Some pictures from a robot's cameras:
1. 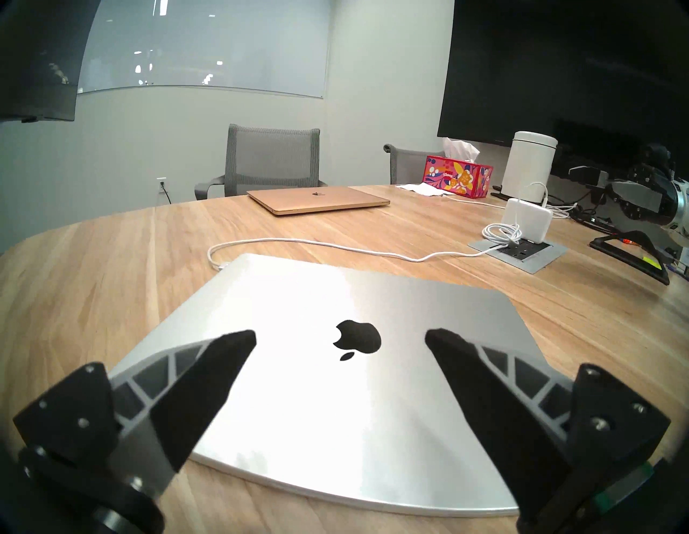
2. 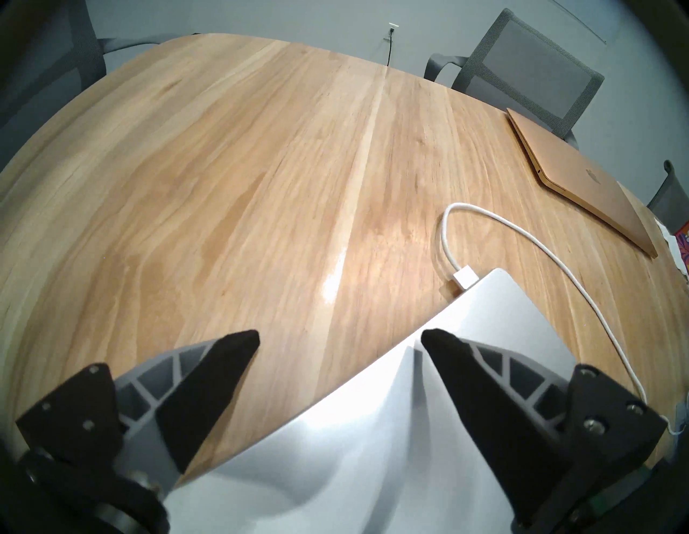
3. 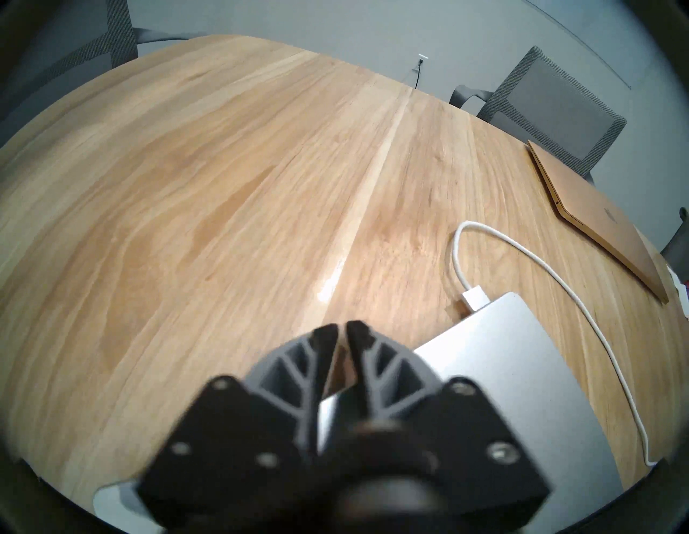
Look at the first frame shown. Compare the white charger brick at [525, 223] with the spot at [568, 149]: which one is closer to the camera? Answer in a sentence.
Comparing the white charger brick at [525, 223] with the spot at [568, 149], the nearer to the camera is the white charger brick at [525, 223].

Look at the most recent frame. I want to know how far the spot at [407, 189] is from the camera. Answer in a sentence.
The spot at [407, 189] sits 20.9cm from the camera.

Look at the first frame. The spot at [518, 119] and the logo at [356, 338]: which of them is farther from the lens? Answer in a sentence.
Of the pair the spot at [518, 119] and the logo at [356, 338], the one farther out is the spot at [518, 119].

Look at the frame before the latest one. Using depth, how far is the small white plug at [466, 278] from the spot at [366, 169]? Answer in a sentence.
The small white plug at [466, 278] and the spot at [366, 169] are 11.8cm apart.

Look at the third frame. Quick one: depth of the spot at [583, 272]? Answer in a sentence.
The distance from the camera to the spot at [583, 272] is 22.8cm.

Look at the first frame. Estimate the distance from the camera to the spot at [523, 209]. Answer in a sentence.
The spot at [523, 209] sits 50.4cm from the camera.

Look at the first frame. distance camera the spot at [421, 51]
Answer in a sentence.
The scene depth at the spot at [421, 51] is 139.7cm.

